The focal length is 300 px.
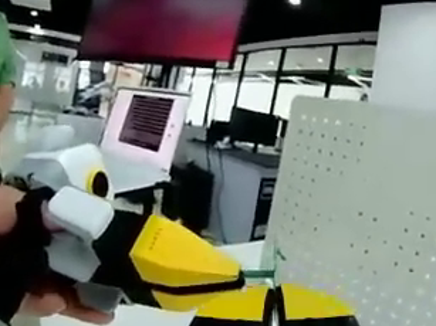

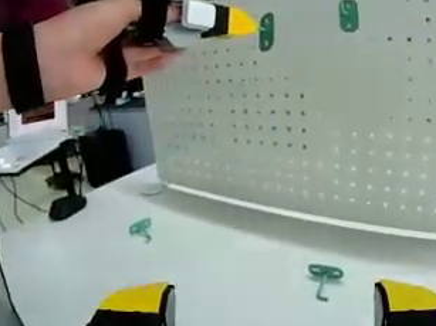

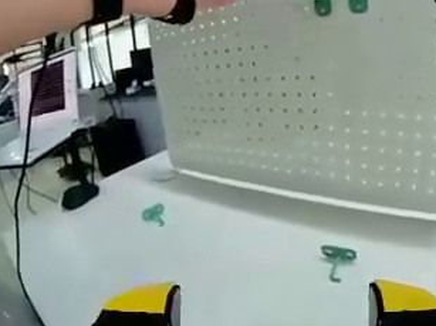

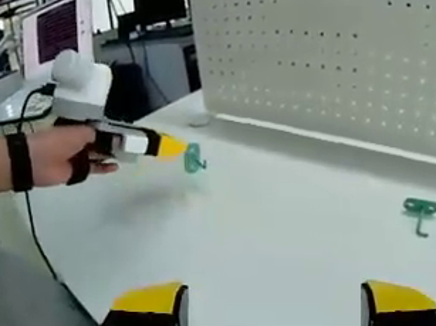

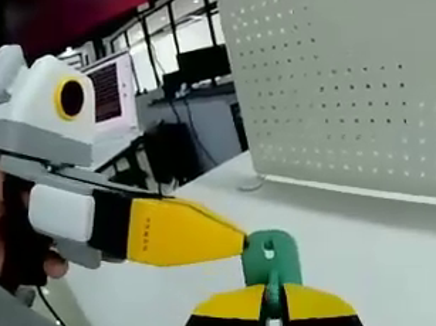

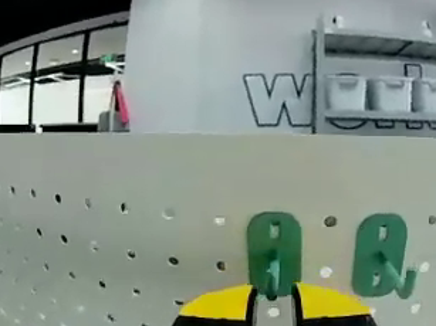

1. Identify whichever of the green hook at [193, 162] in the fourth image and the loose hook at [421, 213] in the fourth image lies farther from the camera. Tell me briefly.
Looks like the green hook.
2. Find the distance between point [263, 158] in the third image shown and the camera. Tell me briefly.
52.0 centimeters.
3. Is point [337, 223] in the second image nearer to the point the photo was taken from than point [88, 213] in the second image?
yep
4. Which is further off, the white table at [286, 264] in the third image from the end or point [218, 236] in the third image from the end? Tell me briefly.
Farther: point [218, 236] in the third image from the end
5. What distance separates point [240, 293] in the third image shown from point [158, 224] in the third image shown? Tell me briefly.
About 22.1 centimeters apart.
